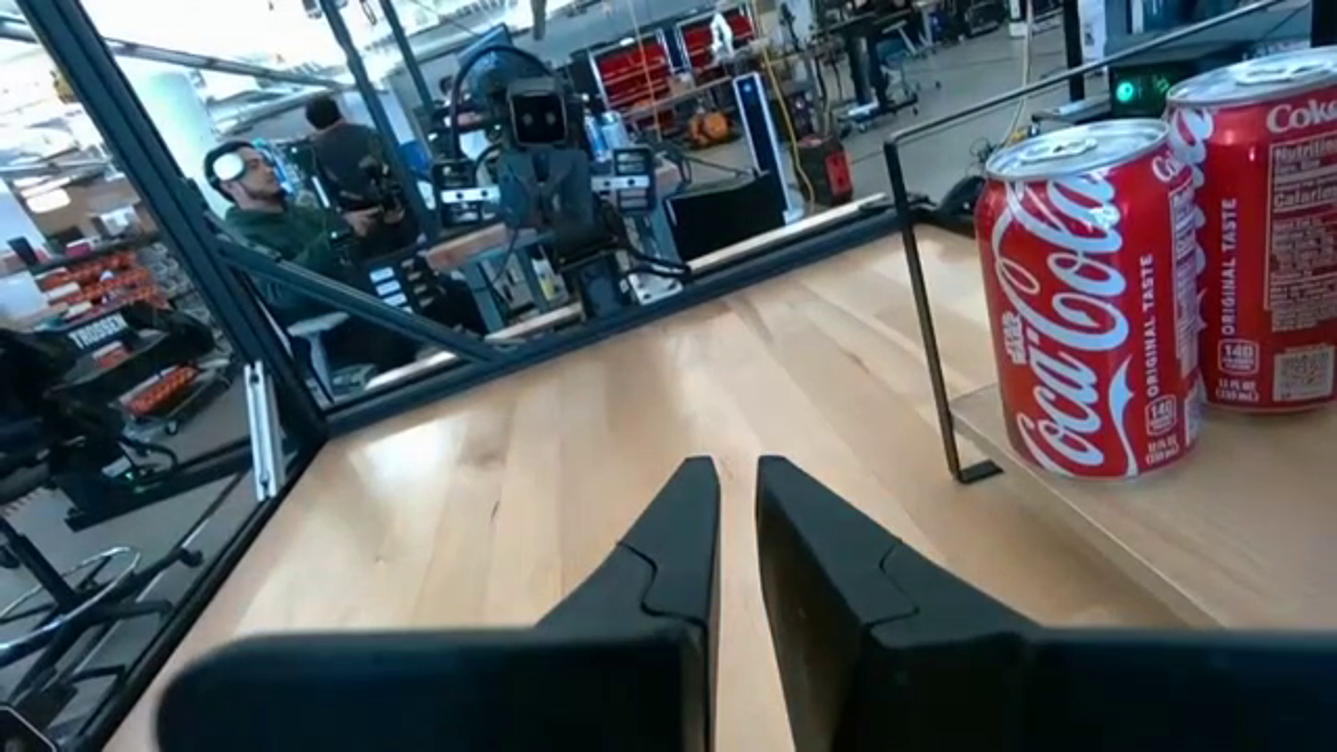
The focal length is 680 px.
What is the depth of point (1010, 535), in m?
0.304
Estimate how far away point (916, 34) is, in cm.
406.2
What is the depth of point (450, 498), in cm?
52.4
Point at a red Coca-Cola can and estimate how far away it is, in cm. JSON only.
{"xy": [1083, 212], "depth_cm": 21.2}
